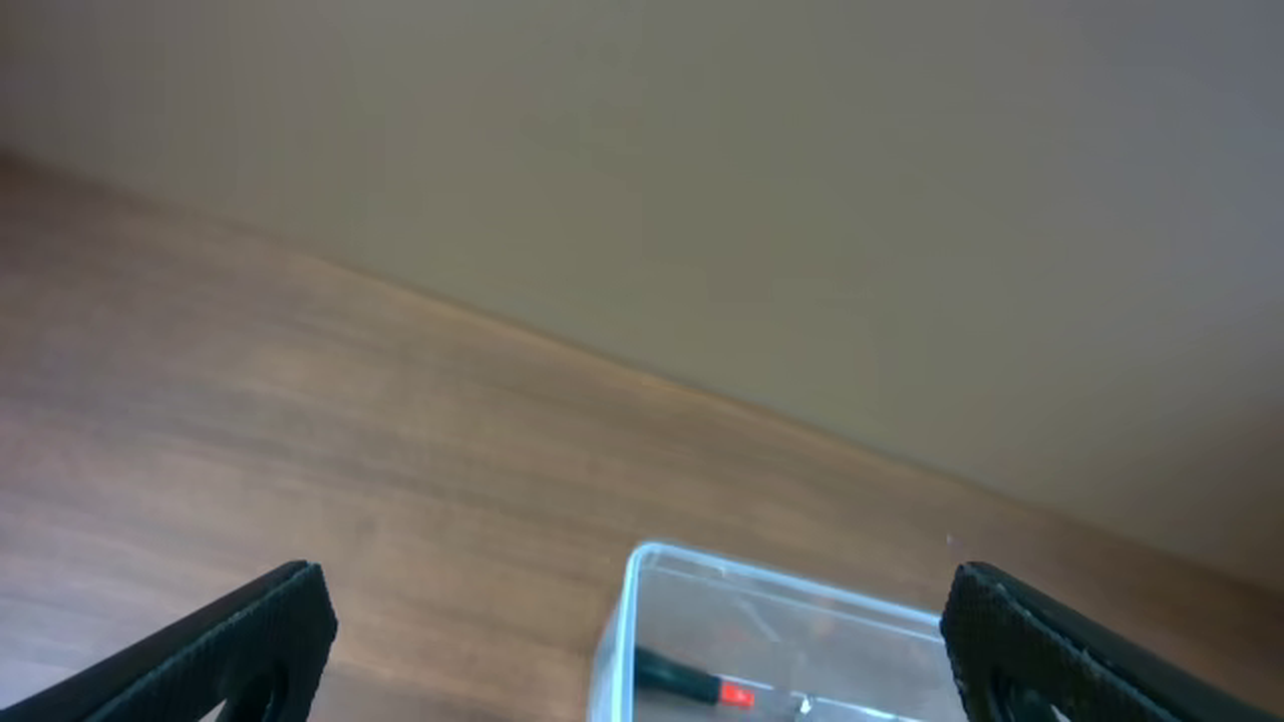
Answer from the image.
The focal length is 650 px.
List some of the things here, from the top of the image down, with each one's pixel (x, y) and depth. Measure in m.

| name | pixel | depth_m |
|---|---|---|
| clear plastic container | [809, 650] | 0.430 |
| black and red marker | [653, 670] | 0.415 |

